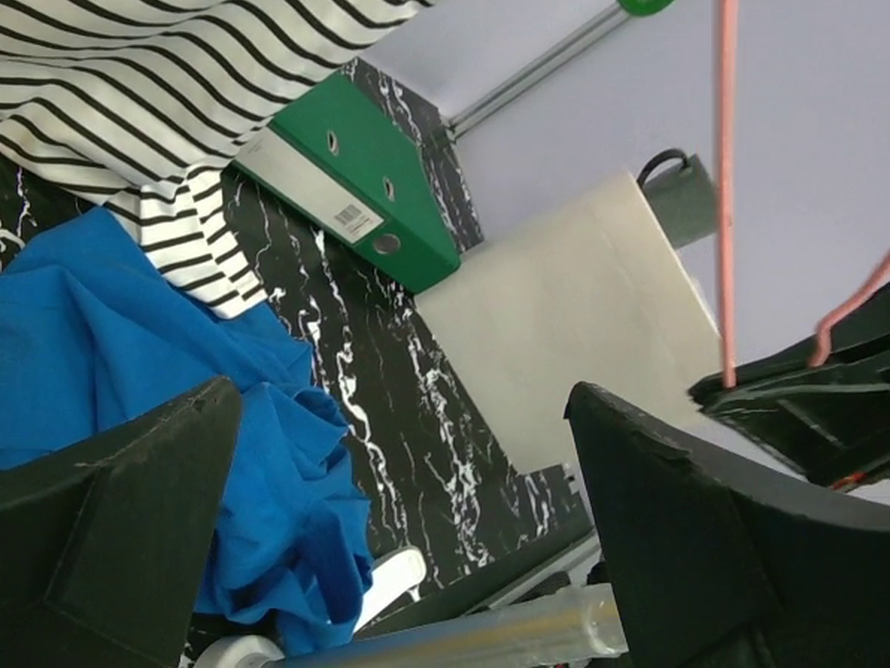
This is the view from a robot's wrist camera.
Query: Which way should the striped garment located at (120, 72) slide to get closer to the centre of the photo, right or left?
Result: right
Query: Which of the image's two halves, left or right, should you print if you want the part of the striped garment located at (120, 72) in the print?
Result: left
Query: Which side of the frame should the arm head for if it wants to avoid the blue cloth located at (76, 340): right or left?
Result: right
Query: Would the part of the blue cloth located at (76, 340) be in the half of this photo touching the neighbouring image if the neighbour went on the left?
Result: yes
